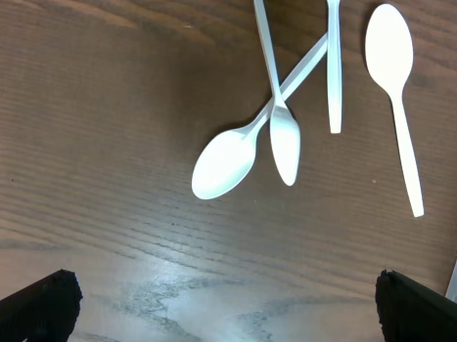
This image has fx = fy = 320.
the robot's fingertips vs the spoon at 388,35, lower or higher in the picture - lower
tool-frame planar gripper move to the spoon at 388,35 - 5.0 inches right, 2.5 inches up
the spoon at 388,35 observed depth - 9.5 inches
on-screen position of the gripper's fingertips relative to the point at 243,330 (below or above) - above
